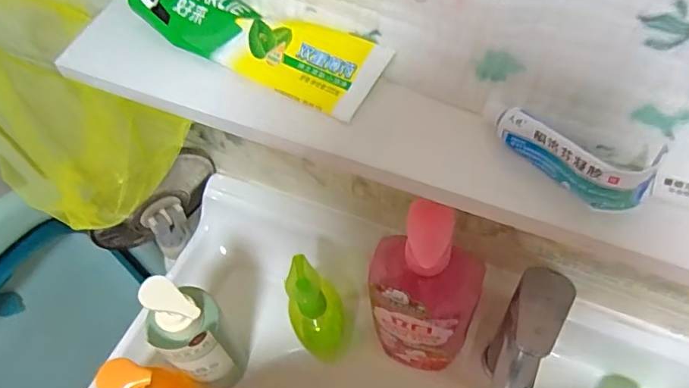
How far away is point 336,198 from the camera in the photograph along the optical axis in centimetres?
59.5

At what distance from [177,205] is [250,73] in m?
0.327

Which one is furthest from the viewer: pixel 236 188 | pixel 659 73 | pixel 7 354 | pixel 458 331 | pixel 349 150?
pixel 7 354

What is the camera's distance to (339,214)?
60.3 cm

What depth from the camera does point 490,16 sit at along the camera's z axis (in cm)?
29.3

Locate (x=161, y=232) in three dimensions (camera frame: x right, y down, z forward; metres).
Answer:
(-0.216, 0.047, 0.630)

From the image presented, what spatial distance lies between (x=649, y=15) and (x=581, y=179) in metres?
0.080

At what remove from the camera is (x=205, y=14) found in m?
0.368

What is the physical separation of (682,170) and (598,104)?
5.3 centimetres

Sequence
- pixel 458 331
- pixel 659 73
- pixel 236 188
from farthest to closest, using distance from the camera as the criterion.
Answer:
pixel 236 188 → pixel 458 331 → pixel 659 73

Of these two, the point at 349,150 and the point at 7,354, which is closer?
the point at 349,150

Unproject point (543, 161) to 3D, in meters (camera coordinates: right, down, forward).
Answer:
(0.104, -0.016, 0.286)

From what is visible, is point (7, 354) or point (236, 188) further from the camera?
point (7, 354)

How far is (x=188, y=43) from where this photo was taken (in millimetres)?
366

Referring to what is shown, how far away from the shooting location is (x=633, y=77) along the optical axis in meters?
0.282

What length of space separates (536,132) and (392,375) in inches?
15.92

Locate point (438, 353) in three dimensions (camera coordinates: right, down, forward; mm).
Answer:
(93, 160, 529)

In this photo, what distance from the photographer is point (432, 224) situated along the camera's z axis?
0.380 m

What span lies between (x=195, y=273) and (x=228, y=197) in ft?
0.338

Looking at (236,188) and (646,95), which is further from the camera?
(236,188)

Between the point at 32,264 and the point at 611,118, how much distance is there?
2.855 ft

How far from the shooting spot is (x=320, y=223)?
0.624 metres

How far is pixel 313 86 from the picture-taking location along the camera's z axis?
33.7cm
